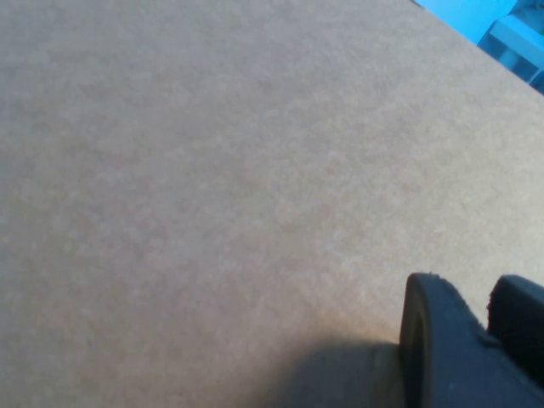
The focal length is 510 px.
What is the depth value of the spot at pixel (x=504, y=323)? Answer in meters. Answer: The camera is 0.11m from the spot at pixel (x=504, y=323).
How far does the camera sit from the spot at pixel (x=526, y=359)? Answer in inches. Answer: Its depth is about 4in.
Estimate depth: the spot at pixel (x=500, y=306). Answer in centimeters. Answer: About 11cm from the camera.
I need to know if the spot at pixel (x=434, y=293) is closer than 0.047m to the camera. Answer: nope
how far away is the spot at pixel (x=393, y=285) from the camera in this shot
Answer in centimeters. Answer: Roughly 12cm from the viewpoint.
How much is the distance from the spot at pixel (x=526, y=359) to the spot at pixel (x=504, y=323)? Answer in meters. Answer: roughly 0.01m
